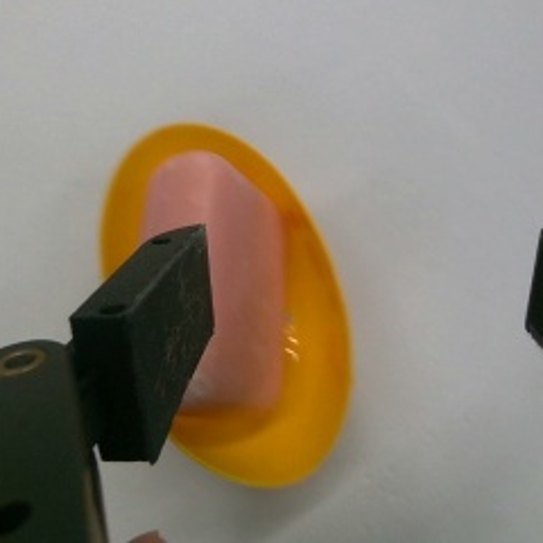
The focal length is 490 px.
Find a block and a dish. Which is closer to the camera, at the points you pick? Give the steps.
Block: at (236, 281), depth ~ 14.9 cm
Dish: at (313, 374), depth ~ 17.4 cm
Depths: 14.9 < 17.4
Closer: block
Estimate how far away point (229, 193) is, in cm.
15.5
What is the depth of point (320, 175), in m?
0.237
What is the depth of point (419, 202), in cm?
23.6
